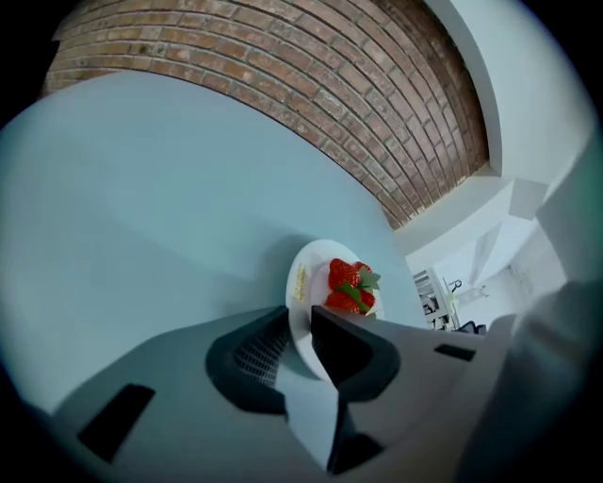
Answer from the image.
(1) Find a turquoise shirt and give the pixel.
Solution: I don't see a turquoise shirt.
